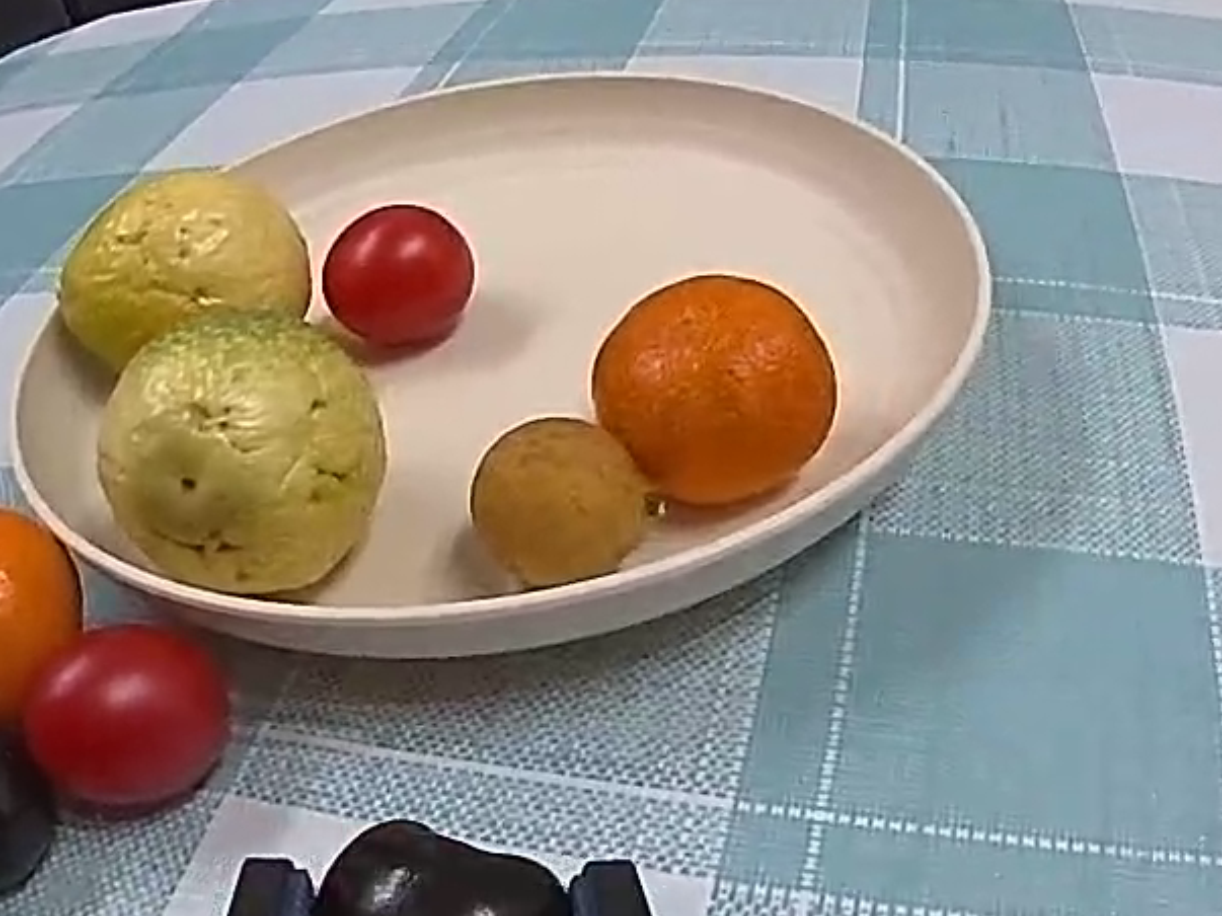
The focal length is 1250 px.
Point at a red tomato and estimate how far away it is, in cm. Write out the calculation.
Pixel: (402, 274)
Opposite edges: (343, 233), (458, 319)
Span in the image = sqrt((458 - 343)^2 + (319 - 233)^2) = 144 px
Real span: about 3.4 cm
Depth = focal length * real span / span in the image = 1250 * 3.4 / 144 = 29.5 cm
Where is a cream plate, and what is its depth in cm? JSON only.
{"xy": [594, 191], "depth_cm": 32.9}
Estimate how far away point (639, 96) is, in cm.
33.2
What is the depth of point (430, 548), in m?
0.242
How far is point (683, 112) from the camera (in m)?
0.326
